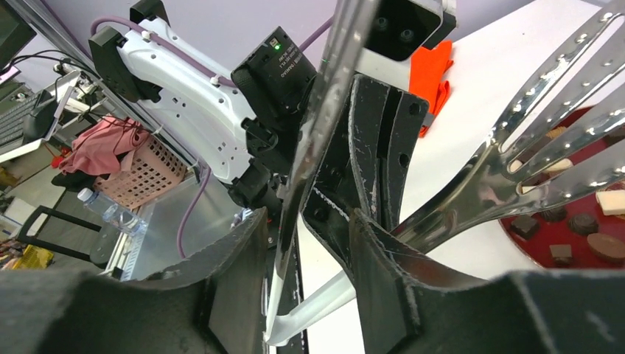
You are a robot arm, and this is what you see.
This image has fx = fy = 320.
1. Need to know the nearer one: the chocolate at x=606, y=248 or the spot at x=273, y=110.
The spot at x=273, y=110
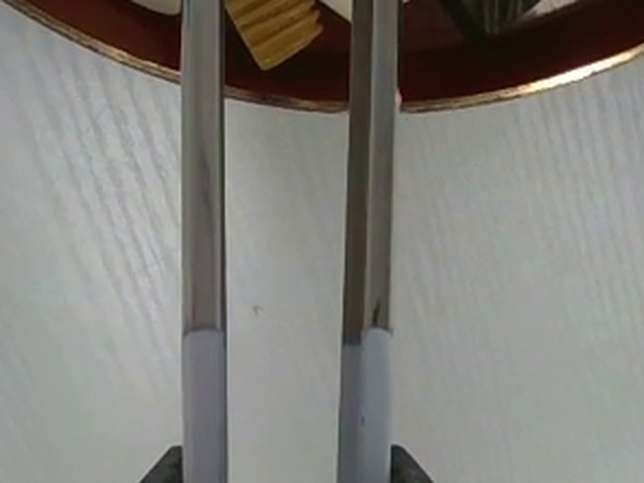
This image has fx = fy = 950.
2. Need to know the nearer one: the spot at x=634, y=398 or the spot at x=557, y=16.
The spot at x=557, y=16
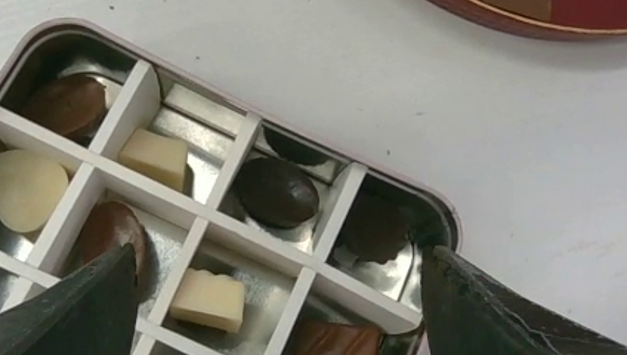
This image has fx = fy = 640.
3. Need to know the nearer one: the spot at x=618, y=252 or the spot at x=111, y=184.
The spot at x=111, y=184
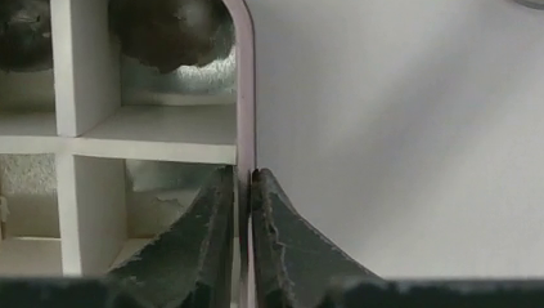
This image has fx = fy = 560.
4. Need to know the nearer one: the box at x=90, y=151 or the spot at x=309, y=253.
The spot at x=309, y=253
